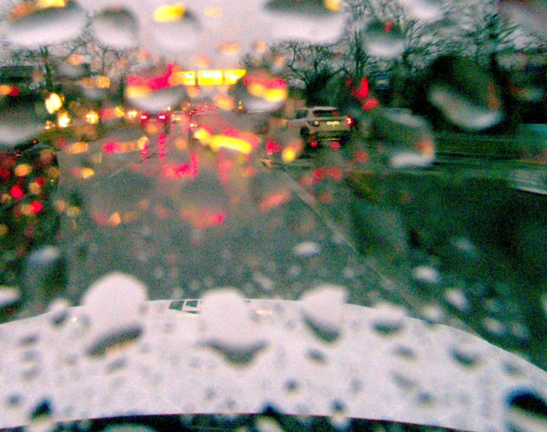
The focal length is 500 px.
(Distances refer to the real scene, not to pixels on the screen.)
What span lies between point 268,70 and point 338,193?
64.4m

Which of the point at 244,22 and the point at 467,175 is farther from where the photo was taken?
the point at 244,22

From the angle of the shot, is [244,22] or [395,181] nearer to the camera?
[395,181]

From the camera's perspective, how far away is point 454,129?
25331mm

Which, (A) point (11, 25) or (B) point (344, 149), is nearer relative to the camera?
(B) point (344, 149)

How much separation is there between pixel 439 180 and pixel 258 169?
63.5 metres

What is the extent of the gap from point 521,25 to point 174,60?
67.5m

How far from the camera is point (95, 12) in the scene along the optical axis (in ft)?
101

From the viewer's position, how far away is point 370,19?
34660 mm

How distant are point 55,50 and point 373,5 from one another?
2440 centimetres

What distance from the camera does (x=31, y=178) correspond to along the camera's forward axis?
742 cm

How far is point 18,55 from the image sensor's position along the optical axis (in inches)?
1098

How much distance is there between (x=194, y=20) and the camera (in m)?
67.0

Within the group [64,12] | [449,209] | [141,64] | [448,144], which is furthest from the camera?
[141,64]

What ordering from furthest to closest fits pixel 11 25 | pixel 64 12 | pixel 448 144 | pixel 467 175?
1. pixel 64 12
2. pixel 11 25
3. pixel 448 144
4. pixel 467 175

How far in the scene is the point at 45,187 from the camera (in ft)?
25.3

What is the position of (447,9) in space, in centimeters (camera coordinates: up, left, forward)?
(1016, -860, 2488)

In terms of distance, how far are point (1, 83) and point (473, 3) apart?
50.6 m

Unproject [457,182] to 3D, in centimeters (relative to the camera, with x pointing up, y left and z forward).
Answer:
(69, -336, 1002)

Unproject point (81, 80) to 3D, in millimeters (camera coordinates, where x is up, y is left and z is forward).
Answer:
(15372, 22655, 54585)

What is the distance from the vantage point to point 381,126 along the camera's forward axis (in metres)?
21.7

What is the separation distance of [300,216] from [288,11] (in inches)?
2630

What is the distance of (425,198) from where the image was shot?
28.1 feet
